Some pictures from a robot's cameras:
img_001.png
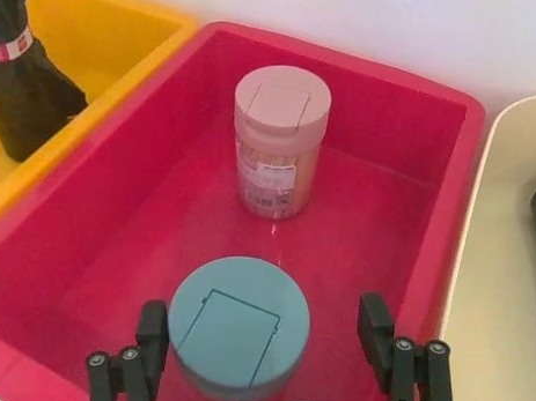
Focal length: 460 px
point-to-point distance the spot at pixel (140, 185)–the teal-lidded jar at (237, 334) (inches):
6.0
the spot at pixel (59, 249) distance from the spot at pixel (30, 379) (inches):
3.3
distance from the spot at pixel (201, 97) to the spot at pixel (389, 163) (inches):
5.3
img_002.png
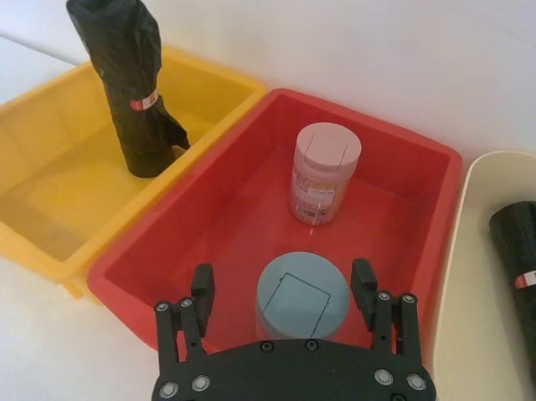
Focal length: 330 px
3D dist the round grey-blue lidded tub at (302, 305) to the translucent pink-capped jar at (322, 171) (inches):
4.3
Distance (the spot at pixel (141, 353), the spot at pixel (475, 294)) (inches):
10.4
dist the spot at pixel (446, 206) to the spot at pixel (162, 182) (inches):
8.0
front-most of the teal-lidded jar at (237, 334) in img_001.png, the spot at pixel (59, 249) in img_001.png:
teal-lidded jar at (237, 334) in img_001.png
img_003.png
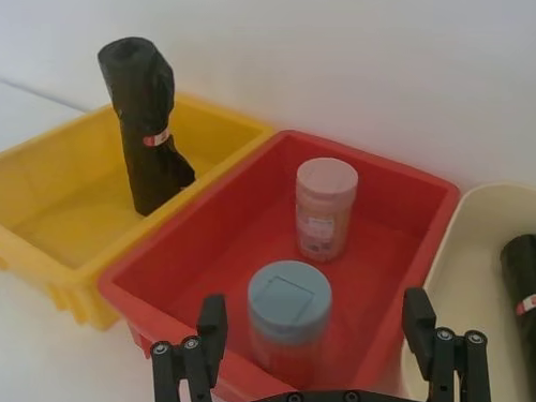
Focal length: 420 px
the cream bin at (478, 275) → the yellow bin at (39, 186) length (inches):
16.5
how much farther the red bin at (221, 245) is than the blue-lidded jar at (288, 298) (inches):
5.2
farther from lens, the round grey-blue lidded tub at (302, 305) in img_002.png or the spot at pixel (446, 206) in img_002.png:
spot at pixel (446, 206) in img_002.png
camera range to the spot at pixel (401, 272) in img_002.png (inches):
10.1
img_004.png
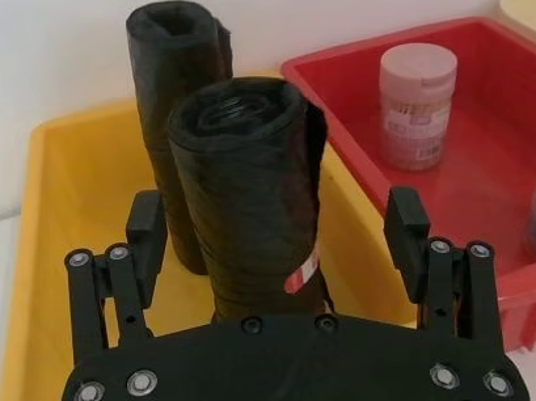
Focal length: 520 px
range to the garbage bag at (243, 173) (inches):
6.5
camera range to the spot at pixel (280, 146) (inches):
6.5
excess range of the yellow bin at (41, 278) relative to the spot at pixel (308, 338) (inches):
5.7
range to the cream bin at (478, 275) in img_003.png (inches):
14.2
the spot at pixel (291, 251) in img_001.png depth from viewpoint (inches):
10.8
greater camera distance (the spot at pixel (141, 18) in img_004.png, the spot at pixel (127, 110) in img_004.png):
spot at pixel (127, 110) in img_004.png
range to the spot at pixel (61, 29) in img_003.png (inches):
21.4
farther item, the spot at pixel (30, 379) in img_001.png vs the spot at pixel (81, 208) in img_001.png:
spot at pixel (81, 208) in img_001.png
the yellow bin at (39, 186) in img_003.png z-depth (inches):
16.5
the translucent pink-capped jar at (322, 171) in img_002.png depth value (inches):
9.6
